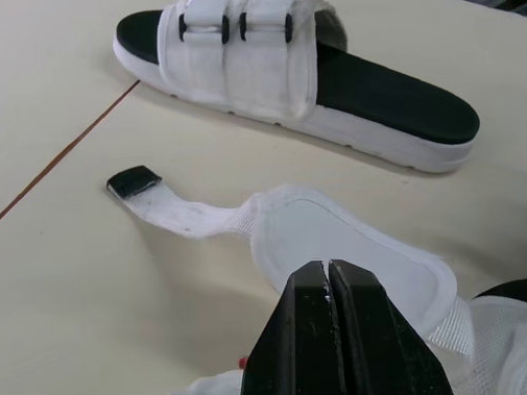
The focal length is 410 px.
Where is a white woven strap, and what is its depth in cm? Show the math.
Pixel: (237, 51)
Endpoints: (158, 55), (315, 55)
Size in the image = 315 - 158 = 157 px
Physical size ~ 9.9 cm
Distance = focal length * physical size / size in the image = 410 * 9.9 / 157 = 25.9 cm
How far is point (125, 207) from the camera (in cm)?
20.7
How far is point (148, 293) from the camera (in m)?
0.178
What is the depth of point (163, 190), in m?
0.216
